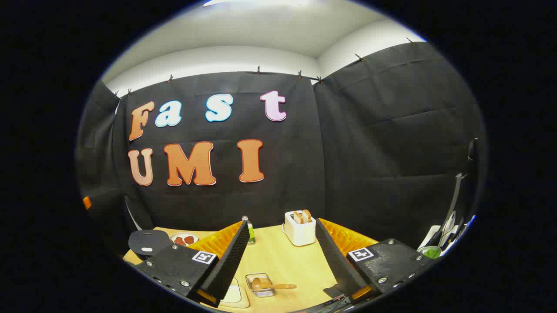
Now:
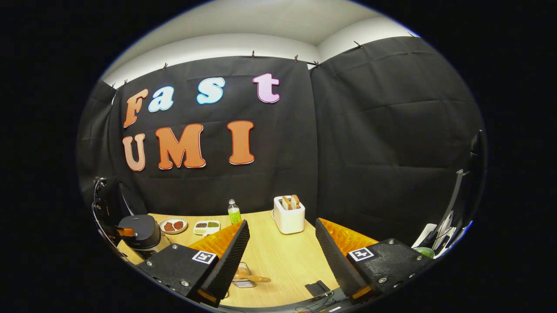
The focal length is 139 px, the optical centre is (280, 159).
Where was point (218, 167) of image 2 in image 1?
[228, 184]
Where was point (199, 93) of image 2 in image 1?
[208, 109]
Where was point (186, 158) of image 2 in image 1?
[196, 175]
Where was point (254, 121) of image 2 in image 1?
[263, 139]
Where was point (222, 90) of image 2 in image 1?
[230, 108]
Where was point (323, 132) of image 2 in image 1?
[329, 148]
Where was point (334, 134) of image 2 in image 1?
[339, 150]
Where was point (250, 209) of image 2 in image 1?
[262, 224]
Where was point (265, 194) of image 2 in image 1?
[276, 210]
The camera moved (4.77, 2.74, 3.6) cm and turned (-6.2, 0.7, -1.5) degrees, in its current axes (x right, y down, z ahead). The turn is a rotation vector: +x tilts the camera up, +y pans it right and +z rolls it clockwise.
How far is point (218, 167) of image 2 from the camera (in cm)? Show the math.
In image 1: (228, 184)
Lens distortion: small
Without the rotation = (228, 184) rotated by (6.2, -0.7, 1.5) degrees = (226, 167)
Shift in x = 226 - 218 = 8 px, too small to triangulate
Depth ≈ 81.7 cm
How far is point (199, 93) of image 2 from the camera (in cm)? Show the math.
In image 1: (208, 109)
Lens distortion: too large to triangulate
Depth ≈ 71.3 cm
